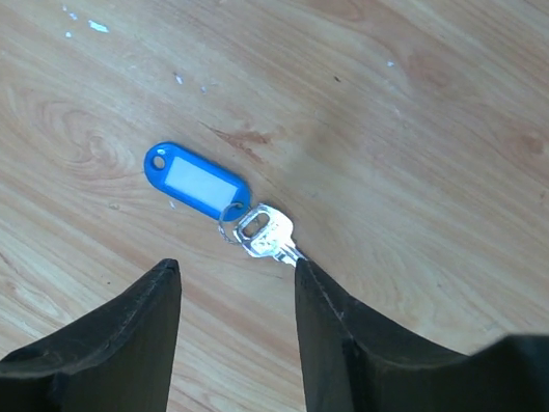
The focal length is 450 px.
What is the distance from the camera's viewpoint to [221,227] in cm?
19.8

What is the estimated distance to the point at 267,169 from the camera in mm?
189

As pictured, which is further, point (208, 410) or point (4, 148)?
point (208, 410)

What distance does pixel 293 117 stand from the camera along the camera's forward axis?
182 millimetres

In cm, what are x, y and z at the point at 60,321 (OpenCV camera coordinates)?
(-11.2, 6.0, 22.2)

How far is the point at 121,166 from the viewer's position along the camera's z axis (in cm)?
19.3

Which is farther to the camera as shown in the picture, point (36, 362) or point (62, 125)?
point (62, 125)

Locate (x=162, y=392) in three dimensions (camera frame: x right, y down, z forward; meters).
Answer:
(-0.030, 0.049, 0.114)

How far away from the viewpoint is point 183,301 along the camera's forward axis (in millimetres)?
213

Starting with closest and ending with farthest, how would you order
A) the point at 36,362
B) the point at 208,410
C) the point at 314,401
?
the point at 36,362, the point at 314,401, the point at 208,410

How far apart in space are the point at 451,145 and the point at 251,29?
91 millimetres

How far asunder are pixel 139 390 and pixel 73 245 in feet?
0.456

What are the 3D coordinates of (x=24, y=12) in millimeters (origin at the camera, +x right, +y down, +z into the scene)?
(-102, -79, 174)

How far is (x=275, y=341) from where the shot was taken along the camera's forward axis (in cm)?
21.7

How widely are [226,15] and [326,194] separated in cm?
8.2

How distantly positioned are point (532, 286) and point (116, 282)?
189mm

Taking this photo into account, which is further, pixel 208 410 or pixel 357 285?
pixel 208 410

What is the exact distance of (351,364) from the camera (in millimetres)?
73

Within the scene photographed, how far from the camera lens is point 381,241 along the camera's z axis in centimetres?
19.7

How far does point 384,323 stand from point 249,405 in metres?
0.164

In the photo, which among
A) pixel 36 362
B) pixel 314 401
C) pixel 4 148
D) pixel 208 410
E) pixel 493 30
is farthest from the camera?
pixel 208 410

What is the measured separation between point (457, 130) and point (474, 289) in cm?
7.1

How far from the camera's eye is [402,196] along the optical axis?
190mm
